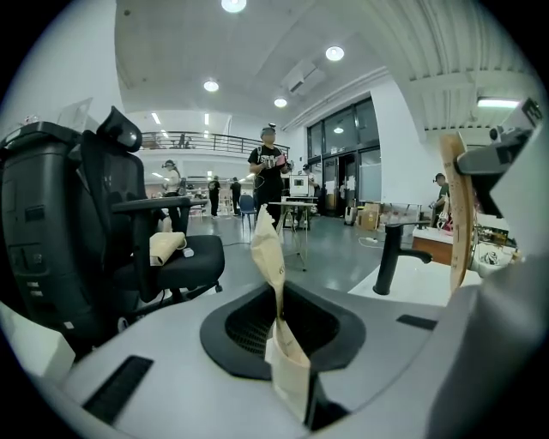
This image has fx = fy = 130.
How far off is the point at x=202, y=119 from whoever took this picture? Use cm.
~429.4 centimetres.

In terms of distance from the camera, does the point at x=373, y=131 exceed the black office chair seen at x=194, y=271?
Yes.

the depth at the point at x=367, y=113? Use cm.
~305.6 centimetres.

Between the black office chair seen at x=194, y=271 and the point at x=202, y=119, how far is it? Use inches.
~256.2 inches.

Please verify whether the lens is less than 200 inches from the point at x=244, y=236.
Yes.

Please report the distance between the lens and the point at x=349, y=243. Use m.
~2.000 metres.

